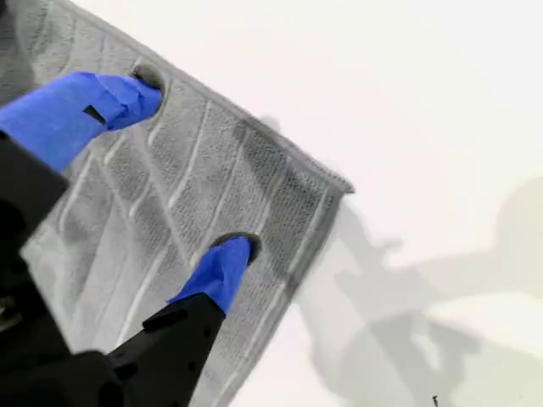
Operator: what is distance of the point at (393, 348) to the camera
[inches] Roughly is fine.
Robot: 6 inches.
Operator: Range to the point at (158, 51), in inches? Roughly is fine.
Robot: 8 inches.
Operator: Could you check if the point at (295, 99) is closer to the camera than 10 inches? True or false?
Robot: True.
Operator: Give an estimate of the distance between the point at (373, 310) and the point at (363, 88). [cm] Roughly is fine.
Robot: 9 centimeters.
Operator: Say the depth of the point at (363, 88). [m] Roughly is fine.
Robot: 0.15 meters.
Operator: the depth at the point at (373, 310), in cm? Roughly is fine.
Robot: 17 centimeters.
